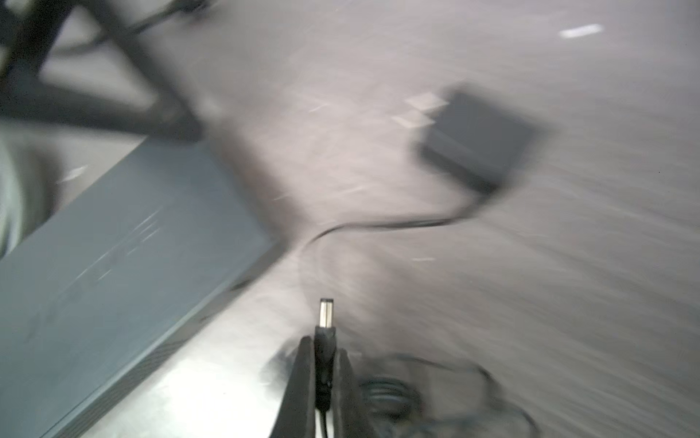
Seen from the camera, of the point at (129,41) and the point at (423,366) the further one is the point at (423,366).
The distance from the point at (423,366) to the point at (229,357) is 10.1 centimetres.
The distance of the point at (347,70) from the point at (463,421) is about 19.7 centimetres.
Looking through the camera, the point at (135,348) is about 11.7 centimetres away.
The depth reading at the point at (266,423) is 12.3 centimetres.
